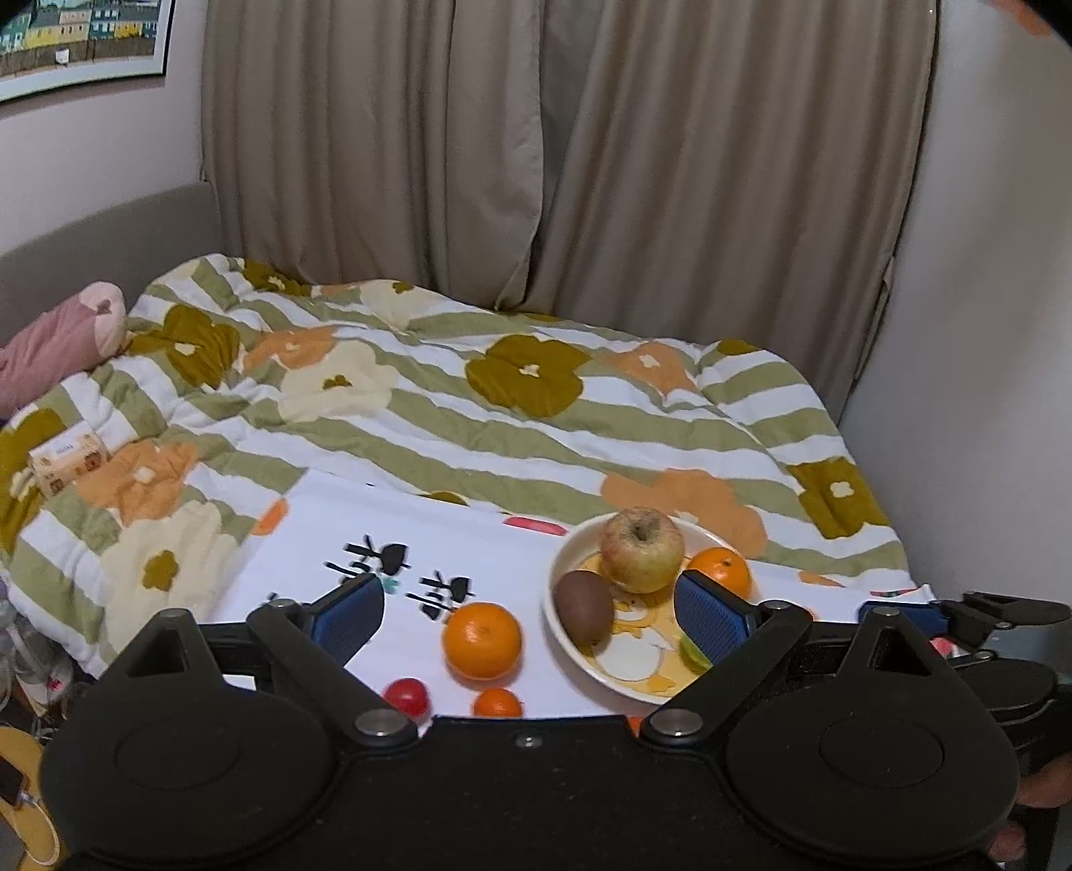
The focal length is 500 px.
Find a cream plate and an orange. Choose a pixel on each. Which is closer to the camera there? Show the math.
Cream plate: at (638, 660), depth ~ 36.8 cm
Orange: at (482, 633), depth ~ 33.2 cm
Depths: 33.2 < 36.8
Closer: orange
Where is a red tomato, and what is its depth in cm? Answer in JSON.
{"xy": [407, 693], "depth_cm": 30.4}
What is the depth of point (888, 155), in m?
0.892
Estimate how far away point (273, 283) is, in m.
1.310
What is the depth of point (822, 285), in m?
1.203
